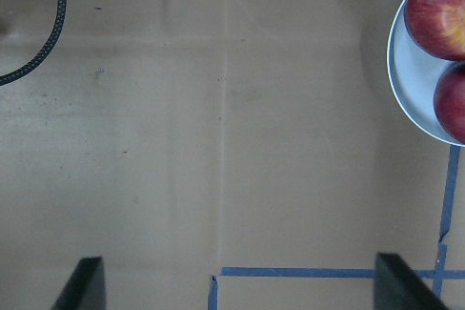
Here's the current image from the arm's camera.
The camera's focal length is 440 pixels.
Along the gripper's pointing direction, the plate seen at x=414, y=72 lies ahead of the fingertips by 10.1 inches.
In the gripper's frame, the plate sits relative to its pointing line, up or down, at 2.5 inches up.
The side of the gripper that the plate is on is the right.
